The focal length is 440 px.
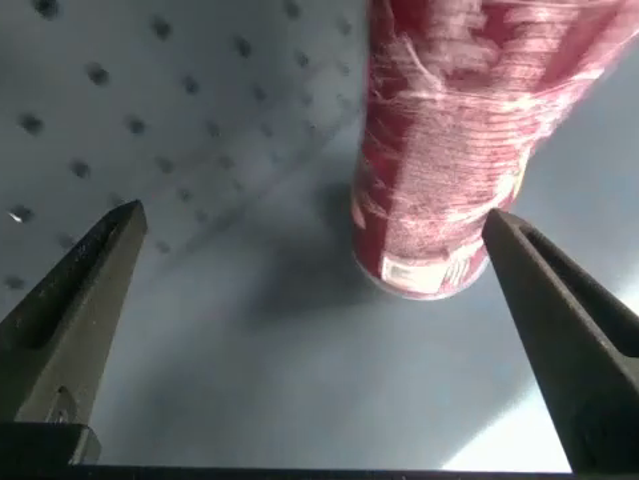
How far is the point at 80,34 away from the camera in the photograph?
11.6cm

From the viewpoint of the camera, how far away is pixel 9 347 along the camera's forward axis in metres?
0.073

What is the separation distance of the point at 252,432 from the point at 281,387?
24 millimetres

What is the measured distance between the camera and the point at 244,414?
19.6 cm

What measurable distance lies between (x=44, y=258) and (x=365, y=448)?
15.5 cm

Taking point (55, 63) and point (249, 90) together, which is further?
point (249, 90)

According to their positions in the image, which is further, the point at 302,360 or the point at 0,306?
the point at 302,360

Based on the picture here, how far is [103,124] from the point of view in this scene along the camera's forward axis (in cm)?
14.1

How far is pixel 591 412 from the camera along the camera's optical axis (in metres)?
0.086

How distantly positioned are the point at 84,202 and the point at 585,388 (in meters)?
0.162

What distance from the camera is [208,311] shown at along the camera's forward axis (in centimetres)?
21.5

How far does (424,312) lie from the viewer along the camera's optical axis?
212 millimetres

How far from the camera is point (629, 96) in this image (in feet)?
0.835

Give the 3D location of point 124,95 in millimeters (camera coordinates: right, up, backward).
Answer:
(-65, 48, -140)

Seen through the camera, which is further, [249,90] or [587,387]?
[249,90]

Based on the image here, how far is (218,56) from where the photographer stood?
15.7 centimetres

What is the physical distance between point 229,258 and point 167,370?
0.064 m

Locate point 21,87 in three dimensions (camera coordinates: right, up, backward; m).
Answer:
(-0.083, 0.043, -0.114)

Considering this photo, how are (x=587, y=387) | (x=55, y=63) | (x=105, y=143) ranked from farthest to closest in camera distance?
(x=105, y=143) > (x=55, y=63) > (x=587, y=387)

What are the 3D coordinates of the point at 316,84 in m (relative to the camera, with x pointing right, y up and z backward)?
(-0.002, 0.075, -0.211)

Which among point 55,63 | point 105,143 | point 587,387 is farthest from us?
point 105,143

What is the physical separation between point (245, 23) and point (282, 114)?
0.057m
